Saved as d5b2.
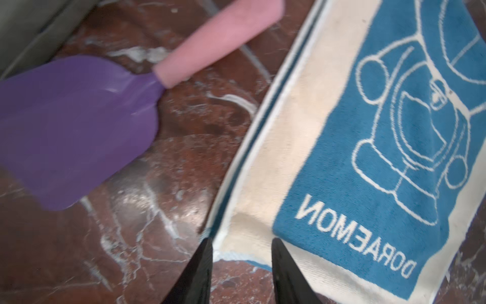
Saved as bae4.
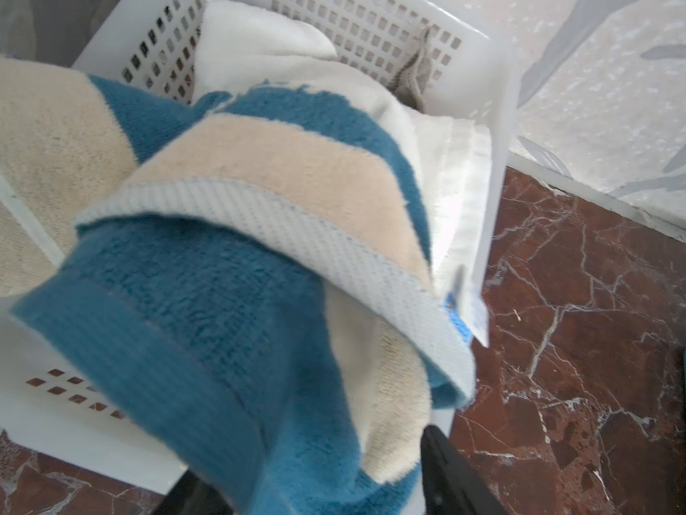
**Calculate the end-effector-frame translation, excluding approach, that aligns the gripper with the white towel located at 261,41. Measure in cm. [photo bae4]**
Left 4.9 centimetres, up 11.8 centimetres.

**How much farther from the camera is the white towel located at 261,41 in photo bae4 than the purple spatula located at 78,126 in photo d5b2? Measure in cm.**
13.5 centimetres.

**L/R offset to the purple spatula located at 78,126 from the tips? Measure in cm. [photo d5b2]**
Left 10.3 centimetres.

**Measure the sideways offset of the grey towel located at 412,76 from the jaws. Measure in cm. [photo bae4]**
Right 7.0 centimetres.

